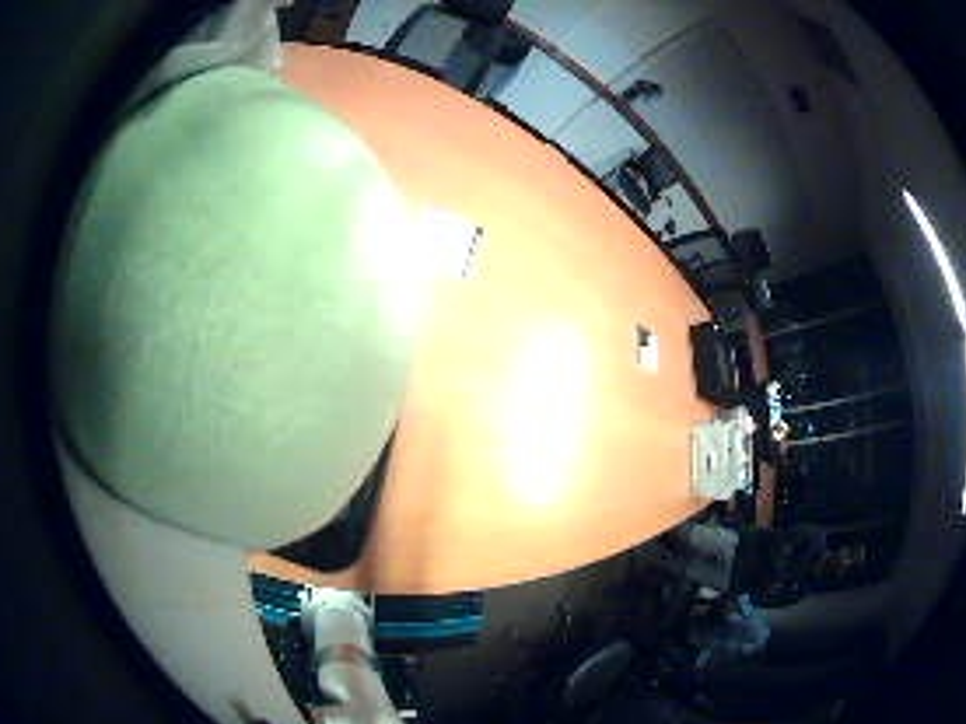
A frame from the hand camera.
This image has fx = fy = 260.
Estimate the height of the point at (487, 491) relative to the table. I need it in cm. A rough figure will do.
Approximately 0 centimetres.
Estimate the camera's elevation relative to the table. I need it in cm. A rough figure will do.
Approximately 47 centimetres.
